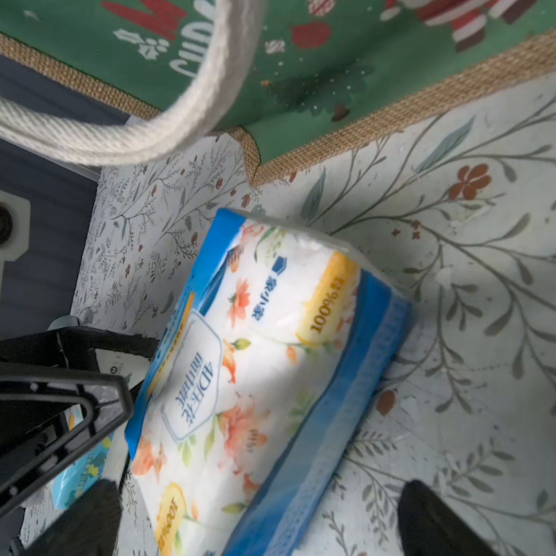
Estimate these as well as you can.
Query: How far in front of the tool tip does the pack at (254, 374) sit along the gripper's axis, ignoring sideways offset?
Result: Around 3.4 cm forward.
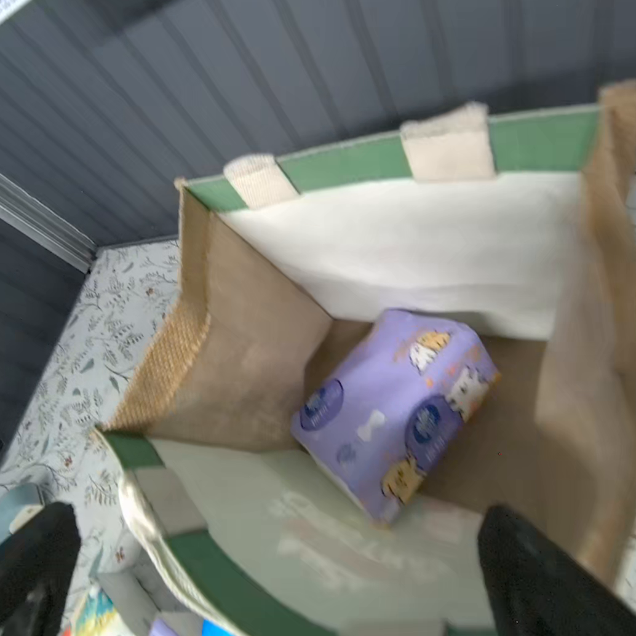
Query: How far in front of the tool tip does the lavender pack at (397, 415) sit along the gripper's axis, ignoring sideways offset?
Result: Around 15.3 cm forward.
